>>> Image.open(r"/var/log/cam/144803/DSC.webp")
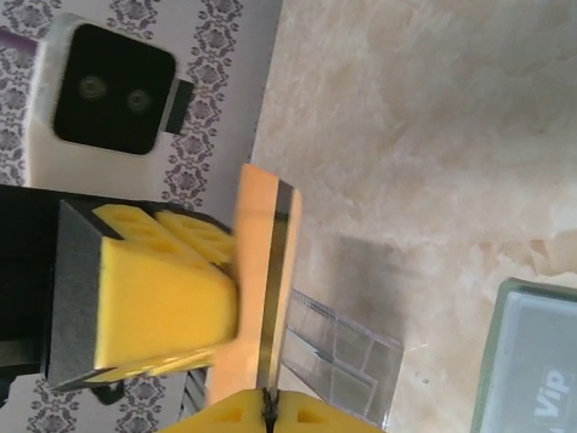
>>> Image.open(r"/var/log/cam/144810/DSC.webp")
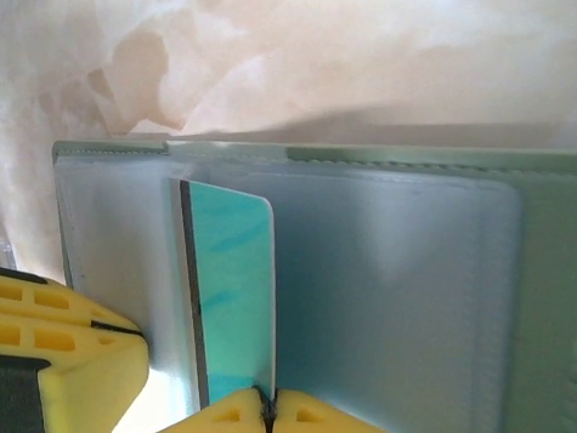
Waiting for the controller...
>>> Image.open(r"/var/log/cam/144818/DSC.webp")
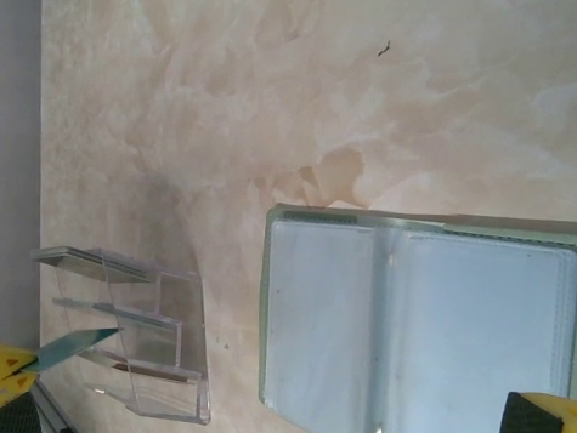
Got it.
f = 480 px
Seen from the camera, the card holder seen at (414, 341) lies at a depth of 17.9 cm.
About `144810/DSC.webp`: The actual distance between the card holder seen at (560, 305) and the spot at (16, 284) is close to 13.6 cm.
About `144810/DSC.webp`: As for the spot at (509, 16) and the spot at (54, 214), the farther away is the spot at (54, 214).
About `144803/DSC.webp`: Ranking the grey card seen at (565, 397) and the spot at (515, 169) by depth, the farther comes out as the spot at (515, 169).
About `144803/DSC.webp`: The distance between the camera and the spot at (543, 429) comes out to 23.9 cm.
